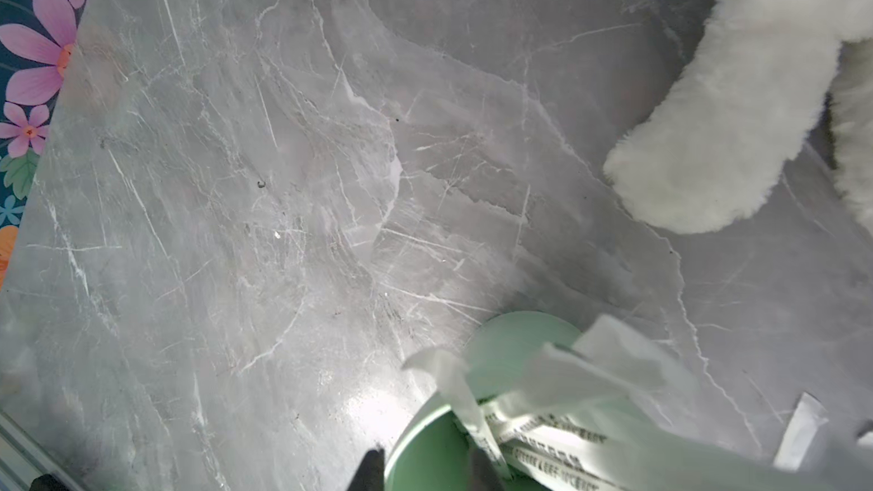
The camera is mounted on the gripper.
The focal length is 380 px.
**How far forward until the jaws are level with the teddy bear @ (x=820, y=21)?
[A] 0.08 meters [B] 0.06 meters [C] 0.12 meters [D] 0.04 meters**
C

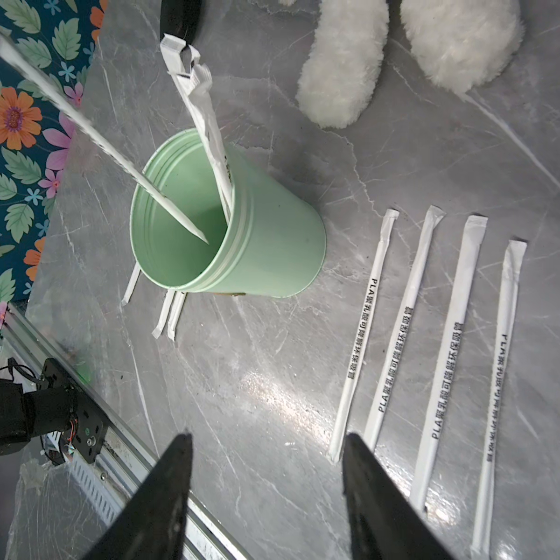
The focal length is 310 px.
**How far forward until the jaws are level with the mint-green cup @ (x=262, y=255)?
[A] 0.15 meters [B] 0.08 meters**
A

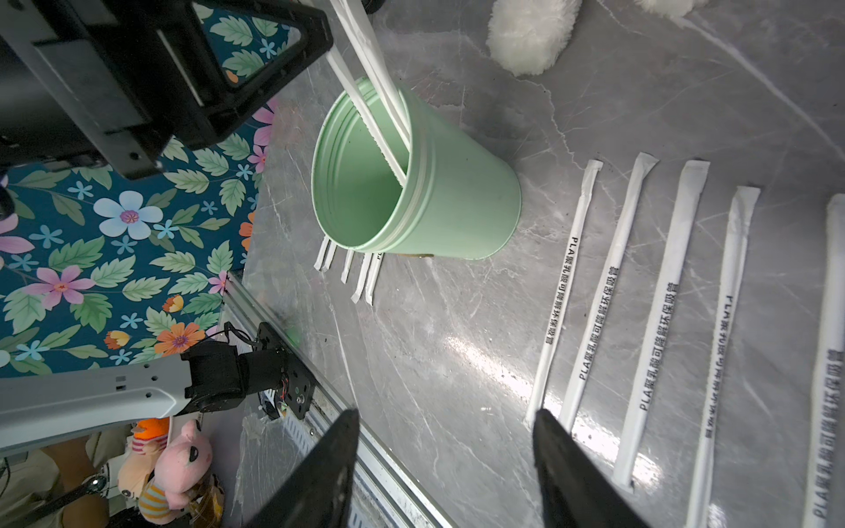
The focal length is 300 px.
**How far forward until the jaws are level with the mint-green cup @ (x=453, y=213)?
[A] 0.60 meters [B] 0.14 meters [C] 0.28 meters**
B

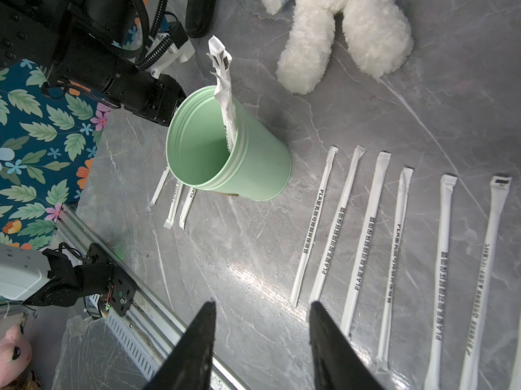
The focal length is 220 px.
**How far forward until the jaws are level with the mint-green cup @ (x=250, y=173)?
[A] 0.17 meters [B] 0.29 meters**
A

